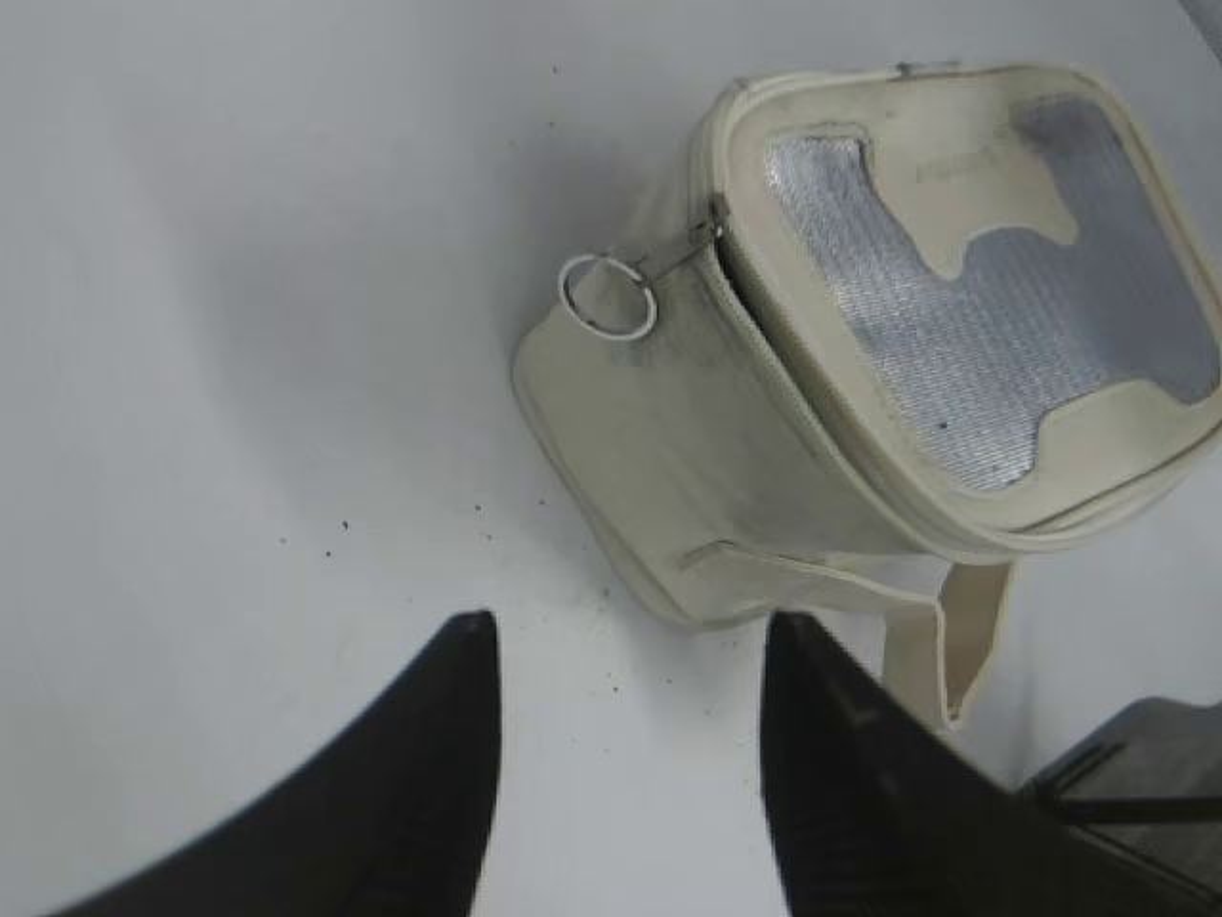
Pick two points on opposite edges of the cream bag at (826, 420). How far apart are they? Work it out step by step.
Real span ≈ 23.1 cm
Edges: (651, 609), (1120, 106)
Apparent span = √((1120 - 651)² + (609 - 106)²) = 688 px
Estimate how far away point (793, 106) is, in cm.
25.7
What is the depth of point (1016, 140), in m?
0.294
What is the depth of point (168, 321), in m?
0.306
